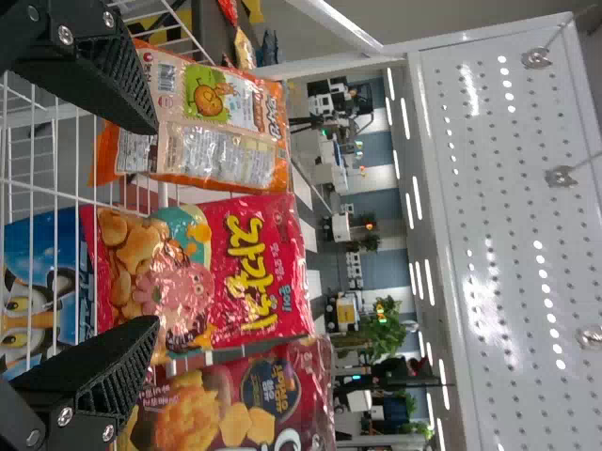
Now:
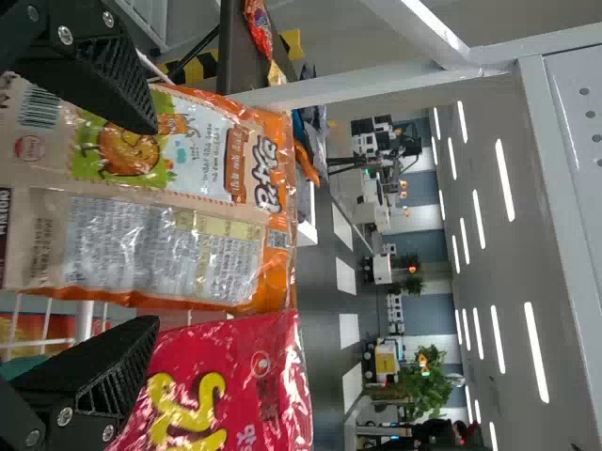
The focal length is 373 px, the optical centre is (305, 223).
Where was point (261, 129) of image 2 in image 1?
[268, 90]
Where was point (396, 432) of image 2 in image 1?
[357, 371]
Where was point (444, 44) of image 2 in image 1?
[368, 45]
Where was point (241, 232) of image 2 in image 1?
[263, 148]
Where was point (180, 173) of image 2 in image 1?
[233, 115]
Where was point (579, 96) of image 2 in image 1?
[435, 74]
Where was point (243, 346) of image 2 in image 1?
[267, 208]
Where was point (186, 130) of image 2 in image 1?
[233, 92]
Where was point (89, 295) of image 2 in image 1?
[190, 180]
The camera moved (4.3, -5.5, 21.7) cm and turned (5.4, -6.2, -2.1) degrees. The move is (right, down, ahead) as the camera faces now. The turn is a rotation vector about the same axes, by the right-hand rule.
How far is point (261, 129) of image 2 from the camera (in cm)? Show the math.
Same point in image 1: (268, 90)
Lens distortion: small
With the camera's turn undone = (268, 90) rotated by (-5.4, 6.2, 2.1) degrees = (313, 128)
Parallax in x = 313 - 261 = 52 px
Pixels from centre = 313 - 305 = 8 px
Depth = (focal length * move right - pixels from centre * move ahead) / parallax = (373 * 4.3 - 8 * 21.7) / 52 = (1603.9 - 173.6) / 52 = 1430.3 / 52 = 27.5 cm
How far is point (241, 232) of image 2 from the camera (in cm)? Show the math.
Same point in image 1: (263, 148)
Lens distortion: small
With the camera's turn undone = (263, 148) rotated by (-5.4, 6.2, 2.1) degrees = (306, 184)
Parallax in x = 306 - 241 = 65 px
Pixels from centre = 306 - 305 = 1 px
Depth = (focal length * move right - pixels from centre * move ahead) / parallax = (373 * 4.3 - 1 * 21.7) / 65 = (1603.9 - 21.7) / 65 = 1582.2 / 65 = 24.3 cm
